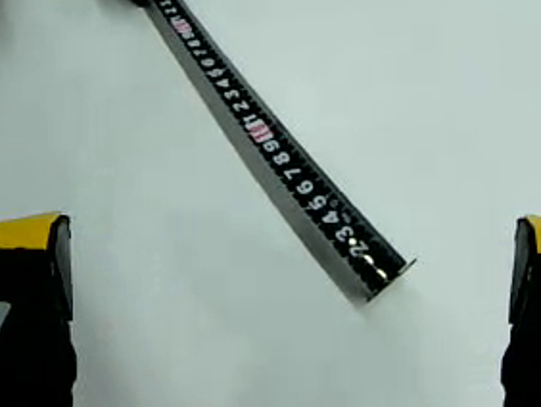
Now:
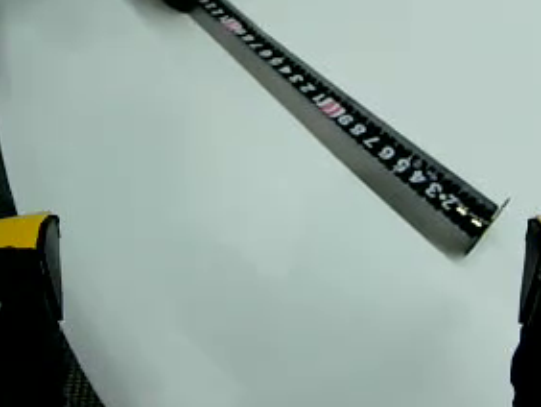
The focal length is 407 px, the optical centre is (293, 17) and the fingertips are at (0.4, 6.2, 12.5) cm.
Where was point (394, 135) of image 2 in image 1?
[316, 169]
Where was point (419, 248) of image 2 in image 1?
[322, 289]
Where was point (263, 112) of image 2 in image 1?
[196, 124]
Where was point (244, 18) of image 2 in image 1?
[194, 20]
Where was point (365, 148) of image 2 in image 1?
[284, 181]
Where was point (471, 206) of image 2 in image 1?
[378, 257]
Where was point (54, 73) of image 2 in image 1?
[15, 60]
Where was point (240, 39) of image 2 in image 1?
[186, 44]
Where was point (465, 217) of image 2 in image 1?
[371, 267]
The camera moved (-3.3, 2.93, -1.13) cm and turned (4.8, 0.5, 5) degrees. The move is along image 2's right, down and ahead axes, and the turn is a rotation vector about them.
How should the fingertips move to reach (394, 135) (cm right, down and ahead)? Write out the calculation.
In image 1: (316, 169)
Lens distortion: small
With the camera's turn undone = (316, 169) rotated by (-4.8, -0.5, -5) degrees = (328, 206)
Parallax in y = 206 − 135 = 71 px
Pixels from centre = 206 − 17 = 189 px
Depth = (focal length × move down − pixels from centre × move ahead) / parallax = (407 × 2.93 − 189 × (-1.13)) / 71 = (1192.51 − (-213.57)) / 71 = 1406.08 / 71 = 19.8 cm
Right of the camera ≈ 5.1 cm
Down from the camera ≈ 6.0 cm
Offset = (right, down, depth) − fingertips = (5.1, 6.0, 19.8) − (0.4, 6.2, 12.5) = (4.7, -0.2, 7.3) cm
Between the fingers? no
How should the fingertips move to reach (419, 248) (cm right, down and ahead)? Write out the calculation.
In image 1: (322, 289)
Lens distortion: too large to triangulate
Depth ≈ 15.3 cm
Right of the camera ≈ 5.5 cm
Down from the camera ≈ 10.2 cm
Offset = (right, down, depth) − fingertips = (5.5, 10.2, 15.3) − (0.4, 6.2, 12.5) = (5.1, 4.0, 2.8) cm
Between the fingers? no
